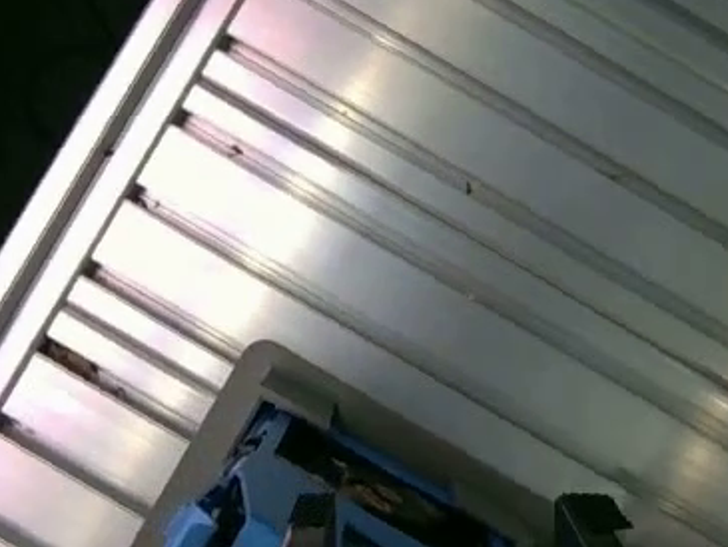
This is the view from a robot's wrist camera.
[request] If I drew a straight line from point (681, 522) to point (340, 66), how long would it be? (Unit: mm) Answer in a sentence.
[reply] The Euclidean distance from point (681, 522) to point (340, 66) measures 261 millimetres.
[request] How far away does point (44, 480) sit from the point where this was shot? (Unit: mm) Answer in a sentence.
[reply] The estimated depth of point (44, 480) from the camera is 367 millimetres.
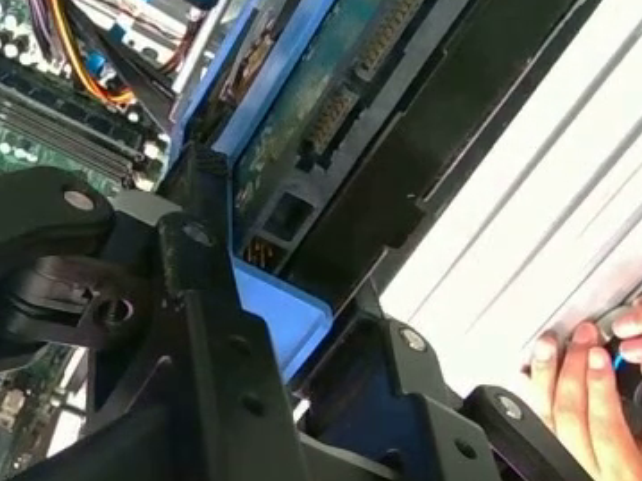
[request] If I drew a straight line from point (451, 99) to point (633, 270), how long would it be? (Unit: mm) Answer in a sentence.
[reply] The Euclidean distance from point (451, 99) to point (633, 270) measures 410 millimetres.
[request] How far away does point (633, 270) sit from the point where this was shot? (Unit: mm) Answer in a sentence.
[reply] The estimated depth of point (633, 270) from the camera is 492 millimetres.
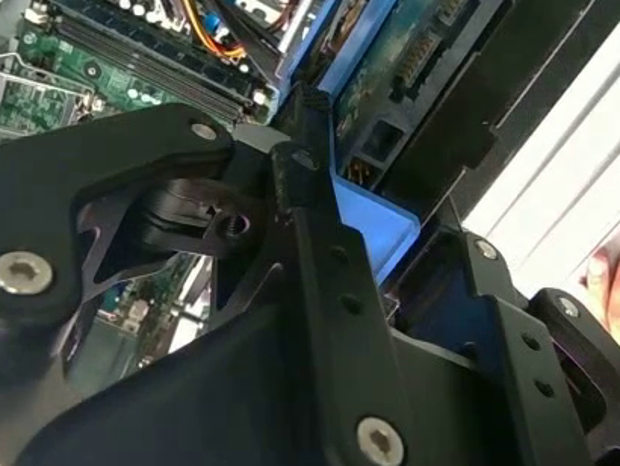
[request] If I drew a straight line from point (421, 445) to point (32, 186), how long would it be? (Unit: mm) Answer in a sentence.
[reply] The Euclidean distance from point (421, 445) to point (32, 186) measures 59 millimetres.
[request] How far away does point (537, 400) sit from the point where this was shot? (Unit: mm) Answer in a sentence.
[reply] The estimated depth of point (537, 400) from the camera is 84 millimetres.
